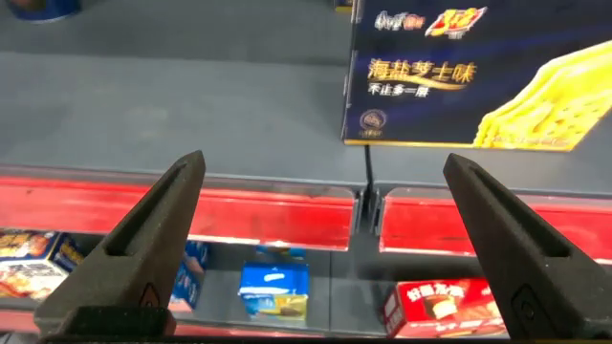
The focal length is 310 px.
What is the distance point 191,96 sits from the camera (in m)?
0.27

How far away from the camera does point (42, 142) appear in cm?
23.3

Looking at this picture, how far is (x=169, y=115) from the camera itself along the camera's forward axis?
25.2cm

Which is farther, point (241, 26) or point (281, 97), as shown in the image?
point (241, 26)

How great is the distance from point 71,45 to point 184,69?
131 mm

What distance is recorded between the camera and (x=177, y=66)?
11.61 inches

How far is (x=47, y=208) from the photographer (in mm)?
231

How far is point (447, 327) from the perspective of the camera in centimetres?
44.3

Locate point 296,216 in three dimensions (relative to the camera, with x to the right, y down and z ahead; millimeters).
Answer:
(-5, 32, 220)

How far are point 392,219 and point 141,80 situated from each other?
24.6 centimetres

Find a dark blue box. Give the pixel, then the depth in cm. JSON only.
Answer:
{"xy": [478, 72], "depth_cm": 18.1}

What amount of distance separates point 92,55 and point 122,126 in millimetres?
119

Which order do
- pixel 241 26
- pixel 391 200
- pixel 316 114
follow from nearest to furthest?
pixel 391 200, pixel 316 114, pixel 241 26

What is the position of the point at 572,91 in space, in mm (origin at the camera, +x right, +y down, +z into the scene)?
(160, -48, 185)

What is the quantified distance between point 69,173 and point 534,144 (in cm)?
32.6

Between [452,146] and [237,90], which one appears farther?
[237,90]

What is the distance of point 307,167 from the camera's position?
0.22m

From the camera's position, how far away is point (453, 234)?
0.22 metres
